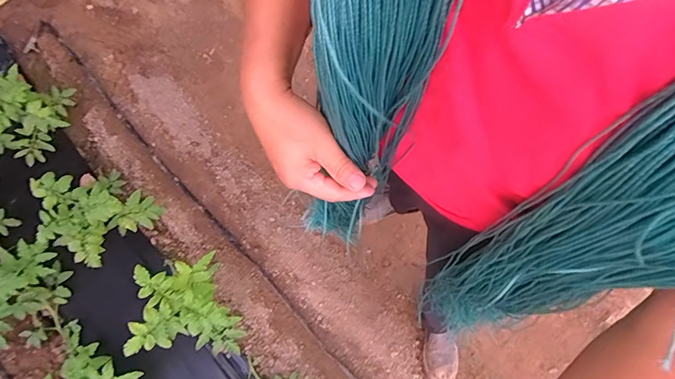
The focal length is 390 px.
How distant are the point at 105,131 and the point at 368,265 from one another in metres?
0.974

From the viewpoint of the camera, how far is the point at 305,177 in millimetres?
372

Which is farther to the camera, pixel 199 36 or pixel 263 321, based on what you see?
pixel 199 36

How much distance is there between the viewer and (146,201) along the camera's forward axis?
3.870 ft

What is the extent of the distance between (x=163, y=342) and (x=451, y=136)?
97.8 cm

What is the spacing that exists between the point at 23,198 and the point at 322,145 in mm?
1415

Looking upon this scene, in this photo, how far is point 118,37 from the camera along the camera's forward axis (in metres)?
1.393

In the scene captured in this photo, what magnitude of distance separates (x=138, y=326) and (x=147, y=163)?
0.570 m

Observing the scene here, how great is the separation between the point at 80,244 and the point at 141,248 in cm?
28.8

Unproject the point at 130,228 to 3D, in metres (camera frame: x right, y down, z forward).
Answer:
(-0.626, 0.117, 1.188)

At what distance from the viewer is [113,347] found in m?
1.196

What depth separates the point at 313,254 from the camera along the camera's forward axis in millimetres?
1232

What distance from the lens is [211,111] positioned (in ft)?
4.563

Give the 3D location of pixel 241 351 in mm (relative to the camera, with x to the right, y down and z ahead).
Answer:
(-286, 483, 1171)

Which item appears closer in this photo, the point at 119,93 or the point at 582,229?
the point at 582,229

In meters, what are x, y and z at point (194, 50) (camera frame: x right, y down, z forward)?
(-0.541, -0.526, 1.483)

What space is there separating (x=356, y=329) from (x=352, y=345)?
0.044 metres

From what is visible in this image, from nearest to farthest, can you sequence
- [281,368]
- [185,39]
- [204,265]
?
[204,265], [281,368], [185,39]

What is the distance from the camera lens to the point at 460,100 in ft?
0.735

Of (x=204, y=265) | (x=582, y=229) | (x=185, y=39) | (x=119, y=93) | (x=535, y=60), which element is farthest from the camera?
(x=185, y=39)

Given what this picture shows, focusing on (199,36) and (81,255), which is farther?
(199,36)

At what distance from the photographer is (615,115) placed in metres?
0.160

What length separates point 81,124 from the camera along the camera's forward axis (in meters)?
1.314
